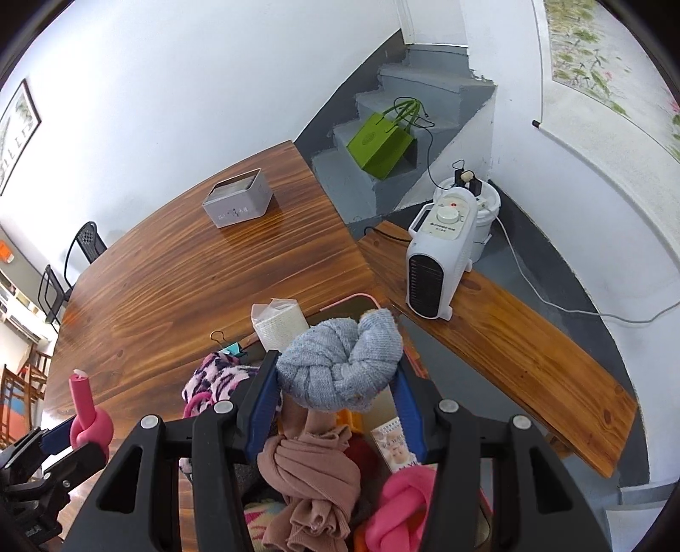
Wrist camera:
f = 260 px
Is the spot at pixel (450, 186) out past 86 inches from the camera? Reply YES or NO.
NO.
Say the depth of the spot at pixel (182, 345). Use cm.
Around 30.5 centimeters.
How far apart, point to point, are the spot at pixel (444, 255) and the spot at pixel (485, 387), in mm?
669 millimeters or so.
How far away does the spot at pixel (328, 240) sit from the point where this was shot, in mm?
It's roughly 346 millimeters from the lens.
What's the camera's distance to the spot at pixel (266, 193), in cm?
The spot at pixel (266, 193) sits about 44.0 centimeters away.
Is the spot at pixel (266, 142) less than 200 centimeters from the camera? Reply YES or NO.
YES.
